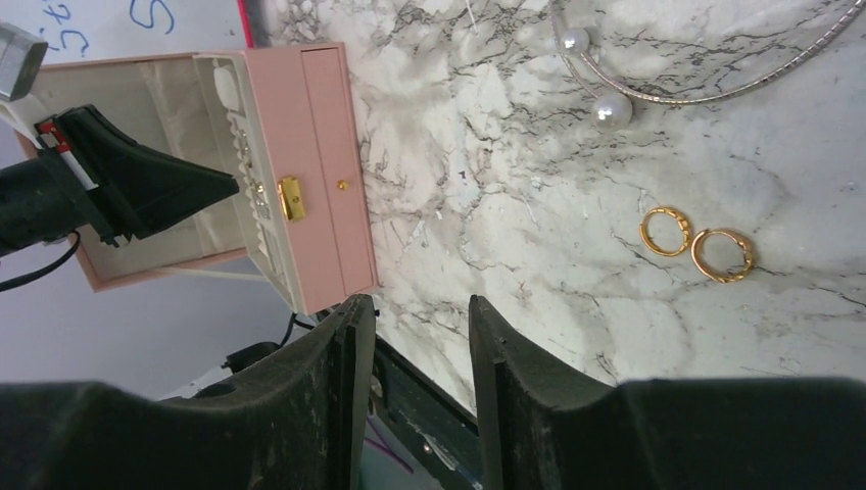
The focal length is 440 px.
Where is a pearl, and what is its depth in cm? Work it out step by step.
Position in the image: (612, 107)
Edges: (592, 111), (632, 111)
Apparent size = 632 - 592 = 40 px
Actual size ≈ 1.5 cm
Depth = focal length * actual size / apparent size = 440 * 1.5 / 40 = 16.5 cm
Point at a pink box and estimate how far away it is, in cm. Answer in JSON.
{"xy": [287, 143], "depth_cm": 34.9}
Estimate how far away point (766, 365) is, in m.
0.17
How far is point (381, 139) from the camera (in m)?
0.35
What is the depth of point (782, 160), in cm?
14.1
